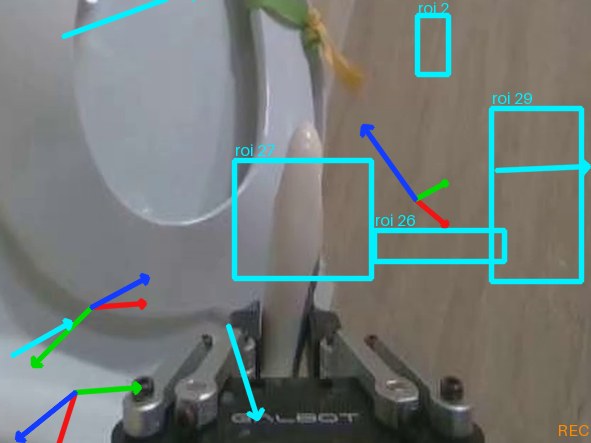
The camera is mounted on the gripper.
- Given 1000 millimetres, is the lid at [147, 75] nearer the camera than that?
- yes
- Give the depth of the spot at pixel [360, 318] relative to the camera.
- 844 millimetres
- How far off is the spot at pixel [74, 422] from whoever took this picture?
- 378 millimetres
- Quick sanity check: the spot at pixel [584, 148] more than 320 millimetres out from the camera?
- yes
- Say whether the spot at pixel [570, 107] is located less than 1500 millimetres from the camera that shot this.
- yes
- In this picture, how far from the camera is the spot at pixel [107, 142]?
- 444 millimetres
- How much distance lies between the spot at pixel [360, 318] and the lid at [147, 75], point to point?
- 519 millimetres
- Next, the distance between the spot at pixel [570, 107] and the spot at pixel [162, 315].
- 619 millimetres
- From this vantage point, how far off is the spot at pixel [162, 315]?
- 439 millimetres
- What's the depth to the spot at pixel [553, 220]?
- 667 millimetres
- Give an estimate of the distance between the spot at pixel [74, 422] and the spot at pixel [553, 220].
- 626 millimetres
